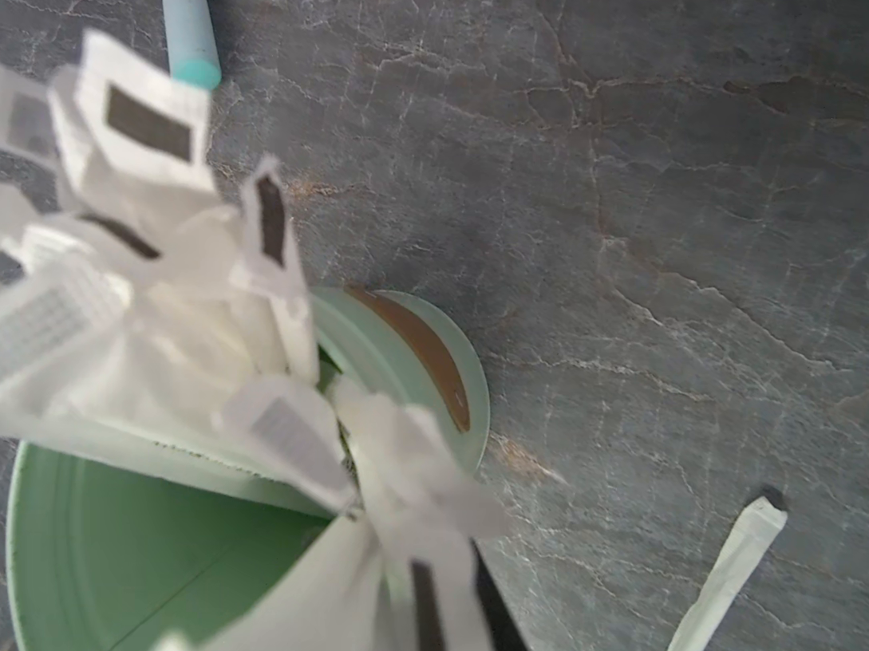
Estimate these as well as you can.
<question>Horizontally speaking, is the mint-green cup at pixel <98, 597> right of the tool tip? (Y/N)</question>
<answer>N</answer>
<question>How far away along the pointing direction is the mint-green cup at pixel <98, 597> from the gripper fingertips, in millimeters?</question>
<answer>29</answer>
